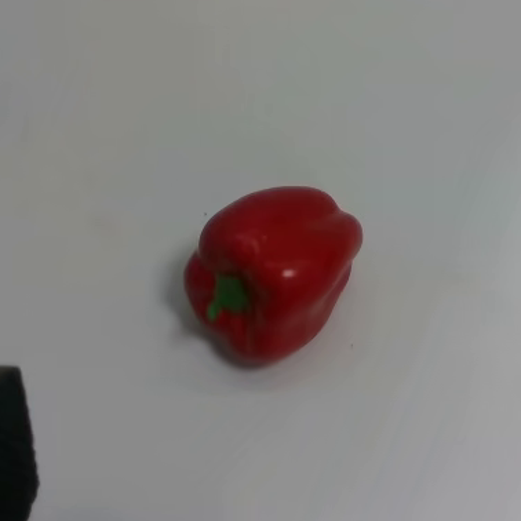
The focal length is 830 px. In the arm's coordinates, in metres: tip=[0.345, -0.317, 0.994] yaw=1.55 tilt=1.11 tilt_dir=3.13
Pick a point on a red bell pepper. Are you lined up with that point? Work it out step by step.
Red bell pepper: at (269, 269)
Where the gripper would land if lowered vertically: below the picture
Offset right in the picture ≈ -0.048 m
Offset up in the picture ≈ 0.169 m
Picture right, in the arm's axes = (cos(yaw), sin(yaw)) = (cos(1.55), sin(1.55)) = (0.021, 1.000)
Picture up, in the arm's axes = (-sin(yaw), cos(yaw)) = (-1.000, 0.021)
Move = offset right × picture right + offset up × picture up = -0.048 × (0.021, 1.000) + 0.169 × (-1.000, 0.021) = (-0.170, -0.044) m
Goal = tip + move = (0.345, -0.317) + (-0.170, -0.044) = (0.175, -0.361) m
Length of the move = √((-0.170)² + (-0.044)²) = 0.176 m
Lined up (within 0.02 m)? 0.176 ≥ 0.02, so no
